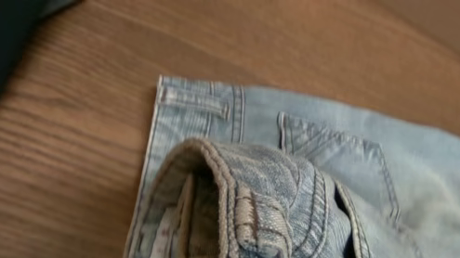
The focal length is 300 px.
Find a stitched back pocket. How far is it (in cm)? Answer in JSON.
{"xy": [348, 156], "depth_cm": 27.5}
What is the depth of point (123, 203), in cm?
20.8
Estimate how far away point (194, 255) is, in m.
0.081
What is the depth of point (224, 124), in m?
0.244
